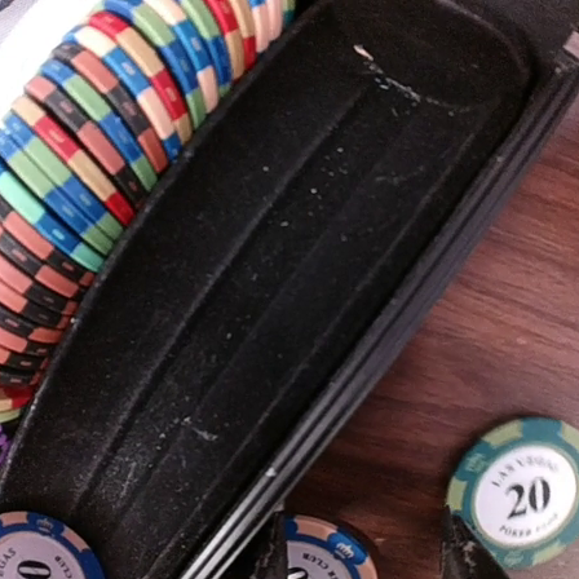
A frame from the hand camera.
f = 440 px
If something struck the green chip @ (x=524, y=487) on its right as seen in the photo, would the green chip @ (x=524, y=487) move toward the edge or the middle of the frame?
The middle.
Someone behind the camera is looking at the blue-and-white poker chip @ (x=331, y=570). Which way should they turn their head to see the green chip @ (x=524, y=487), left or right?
Right.
